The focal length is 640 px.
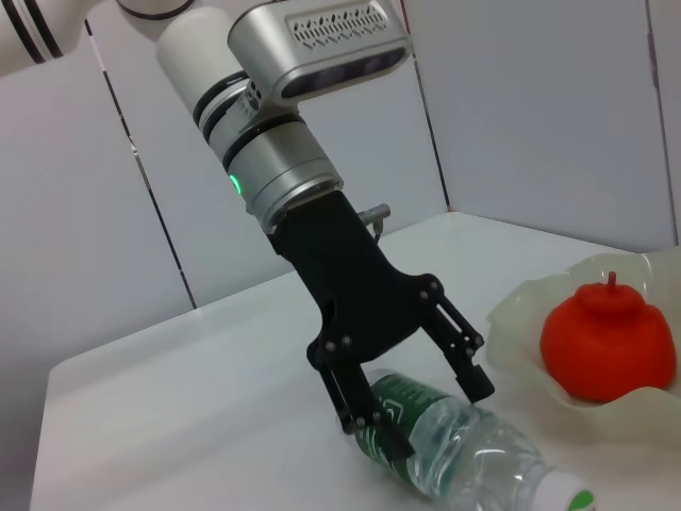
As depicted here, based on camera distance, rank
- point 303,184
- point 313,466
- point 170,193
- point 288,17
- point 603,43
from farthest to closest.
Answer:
point 170,193, point 603,43, point 313,466, point 303,184, point 288,17

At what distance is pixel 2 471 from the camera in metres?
0.862

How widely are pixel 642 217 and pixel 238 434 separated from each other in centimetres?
44.2

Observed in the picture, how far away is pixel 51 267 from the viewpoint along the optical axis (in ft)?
2.704

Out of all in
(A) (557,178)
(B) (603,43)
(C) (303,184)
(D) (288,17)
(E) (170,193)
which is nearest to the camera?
(D) (288,17)

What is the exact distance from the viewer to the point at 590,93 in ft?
2.125

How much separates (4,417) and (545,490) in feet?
2.530

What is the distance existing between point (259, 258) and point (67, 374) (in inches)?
11.25

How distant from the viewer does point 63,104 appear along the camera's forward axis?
0.783 meters

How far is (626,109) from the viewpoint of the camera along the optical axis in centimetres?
61.5

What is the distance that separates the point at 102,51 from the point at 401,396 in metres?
0.599

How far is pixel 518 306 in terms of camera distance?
50.7 cm

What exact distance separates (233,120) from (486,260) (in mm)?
465

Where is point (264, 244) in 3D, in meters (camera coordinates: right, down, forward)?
(-0.118, -0.018, 0.913)

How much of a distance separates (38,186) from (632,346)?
27.25 inches

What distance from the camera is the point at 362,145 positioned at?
3.013 feet

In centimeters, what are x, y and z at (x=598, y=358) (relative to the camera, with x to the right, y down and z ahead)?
(16.5, 6.6, 42.7)

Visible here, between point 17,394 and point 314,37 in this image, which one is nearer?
point 314,37

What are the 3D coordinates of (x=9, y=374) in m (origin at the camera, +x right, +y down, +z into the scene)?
(-0.435, 0.150, 0.836)

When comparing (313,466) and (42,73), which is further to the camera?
(42,73)

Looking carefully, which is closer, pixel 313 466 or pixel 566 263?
pixel 313 466

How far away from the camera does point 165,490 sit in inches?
19.34

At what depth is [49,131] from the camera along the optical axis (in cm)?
78.6
